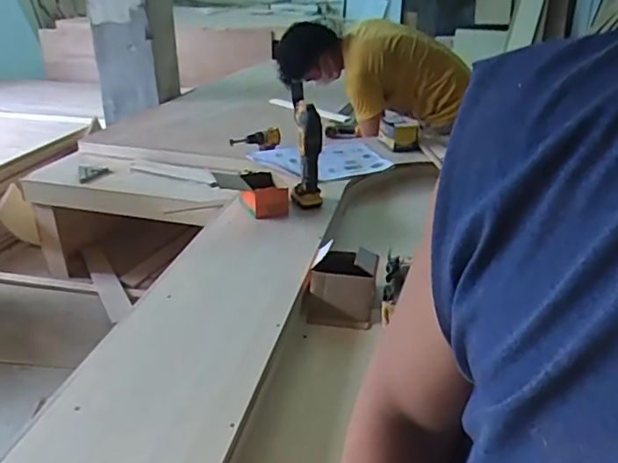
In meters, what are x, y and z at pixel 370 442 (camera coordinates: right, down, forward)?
(0.048, 0.163, 0.425)

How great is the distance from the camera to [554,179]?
232mm

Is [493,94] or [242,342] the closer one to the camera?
[493,94]

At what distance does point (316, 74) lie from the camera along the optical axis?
221.5 cm

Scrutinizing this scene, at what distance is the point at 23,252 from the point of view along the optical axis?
8.632 feet

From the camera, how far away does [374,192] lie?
162.7 cm

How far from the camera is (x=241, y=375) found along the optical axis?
0.957 meters

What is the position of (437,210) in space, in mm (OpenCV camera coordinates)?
(67, -11, 286)

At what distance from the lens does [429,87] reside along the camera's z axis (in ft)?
6.905

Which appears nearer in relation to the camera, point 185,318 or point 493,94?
point 493,94

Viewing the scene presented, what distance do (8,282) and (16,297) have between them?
131 mm

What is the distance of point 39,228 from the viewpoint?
2506mm

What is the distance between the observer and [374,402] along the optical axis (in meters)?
0.410

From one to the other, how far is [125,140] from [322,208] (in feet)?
4.946

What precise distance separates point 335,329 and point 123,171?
1.718m

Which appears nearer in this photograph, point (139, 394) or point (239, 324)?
point (139, 394)

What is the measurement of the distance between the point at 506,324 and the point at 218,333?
0.835 meters

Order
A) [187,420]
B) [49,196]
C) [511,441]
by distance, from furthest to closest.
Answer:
1. [49,196]
2. [187,420]
3. [511,441]

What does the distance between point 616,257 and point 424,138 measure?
69.09 inches

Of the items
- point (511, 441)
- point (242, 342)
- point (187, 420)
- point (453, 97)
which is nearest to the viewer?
point (511, 441)

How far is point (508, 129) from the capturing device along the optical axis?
248mm

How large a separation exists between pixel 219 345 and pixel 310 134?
62.6cm

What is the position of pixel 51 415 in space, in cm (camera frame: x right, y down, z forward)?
(-36.4, 25.9, 77.5)
